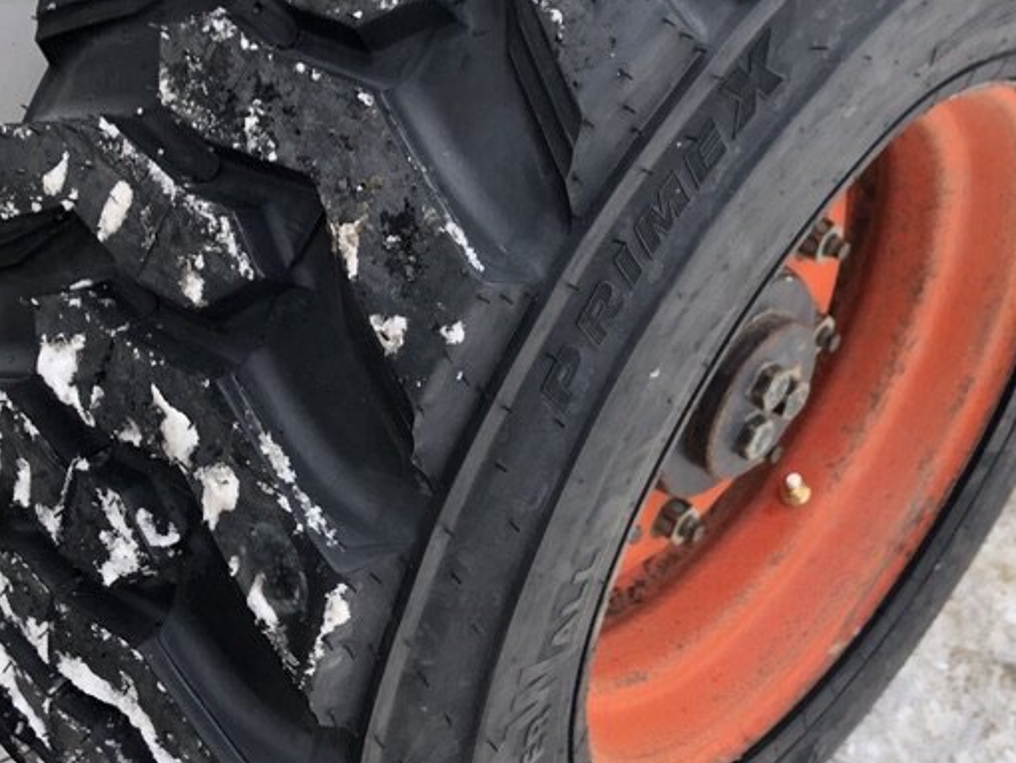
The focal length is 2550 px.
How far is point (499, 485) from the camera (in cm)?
105.0
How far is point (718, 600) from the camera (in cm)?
146.4
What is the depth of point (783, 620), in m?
1.476
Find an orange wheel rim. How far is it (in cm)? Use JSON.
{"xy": [837, 457], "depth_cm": 148.9}
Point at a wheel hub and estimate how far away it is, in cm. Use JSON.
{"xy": [750, 393], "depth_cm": 130.7}
